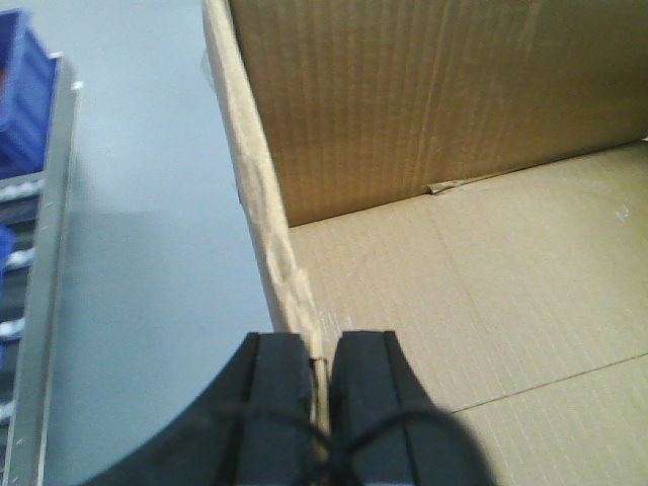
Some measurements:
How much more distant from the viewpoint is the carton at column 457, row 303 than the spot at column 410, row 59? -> 2.4in
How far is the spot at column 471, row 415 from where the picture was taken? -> 11.0in
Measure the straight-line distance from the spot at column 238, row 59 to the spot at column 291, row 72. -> 4.0in
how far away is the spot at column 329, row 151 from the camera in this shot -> 11.6in
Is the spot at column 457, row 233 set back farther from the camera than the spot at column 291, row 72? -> yes
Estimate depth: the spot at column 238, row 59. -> 5.9in
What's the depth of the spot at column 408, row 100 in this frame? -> 11.0in
